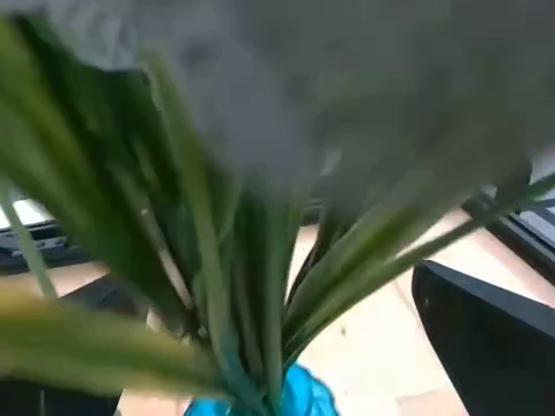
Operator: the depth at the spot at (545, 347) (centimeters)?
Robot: 7 centimeters
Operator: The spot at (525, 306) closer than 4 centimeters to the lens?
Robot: no
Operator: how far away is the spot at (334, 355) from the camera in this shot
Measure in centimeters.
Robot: 27 centimeters
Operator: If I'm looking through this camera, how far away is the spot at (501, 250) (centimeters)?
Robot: 35 centimeters
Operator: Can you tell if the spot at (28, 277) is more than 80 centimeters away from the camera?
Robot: no
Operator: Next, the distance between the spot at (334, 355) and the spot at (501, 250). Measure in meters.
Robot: 0.19 meters
